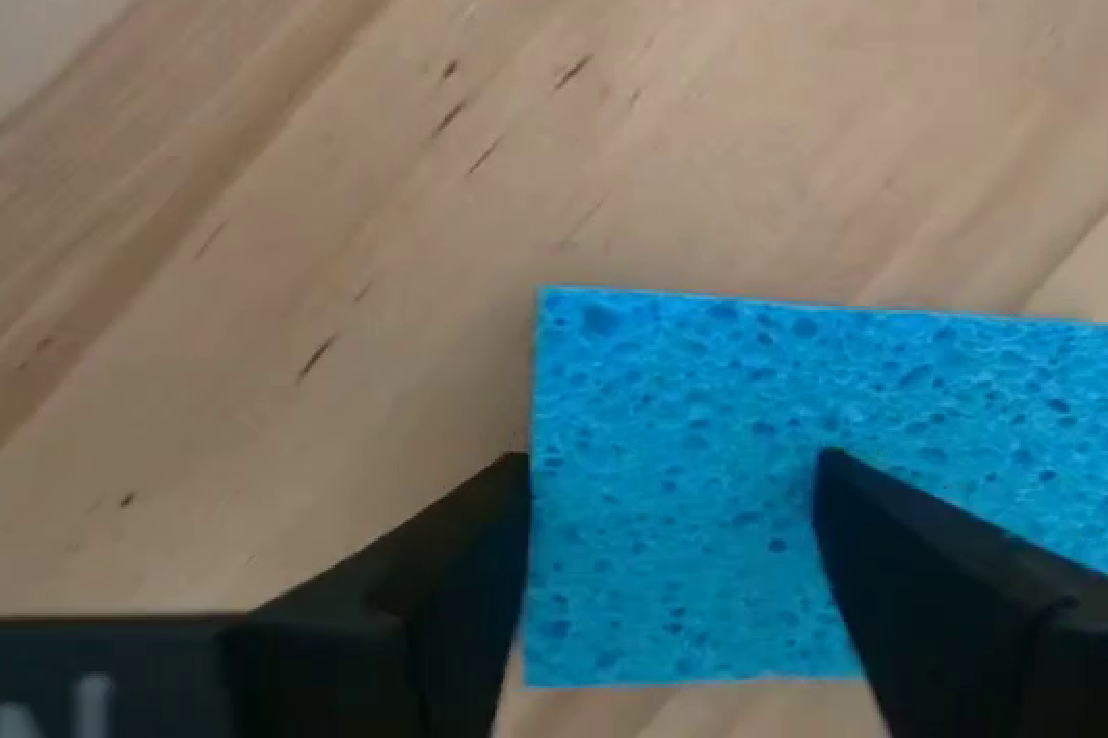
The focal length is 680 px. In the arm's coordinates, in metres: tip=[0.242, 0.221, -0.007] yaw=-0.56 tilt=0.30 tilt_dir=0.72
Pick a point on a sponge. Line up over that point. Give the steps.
Sponge: at (695, 489)
Where the gripper would land: (679, 488)
Offset right in the picture: about 0.002 m
Offset up in the picture: about 0.001 m
Picture right, in the arm's axes = (cos(yaw), sin(yaw)) = (cos(-0.56), sin(-0.56)) = (0.847, -0.531)
Picture up, in the arm's axes = (-sin(yaw), cos(yaw)) = (0.531, 0.847)
Move = offset right * picture right + offset up * picture up = 0.002 * (0.847, -0.531) + 0.001 * (0.531, 0.847) = (0.002, 0.000) m
Target = tip + move = (0.242, 0.221) + (0.002, 0.000) = (0.244, 0.221) m
Length of the move = sqrt(0.002^2 + 0.000^2) = 0.002 m
Already lined up (within 0.02 m)? 0.002 < 0.02, so yes
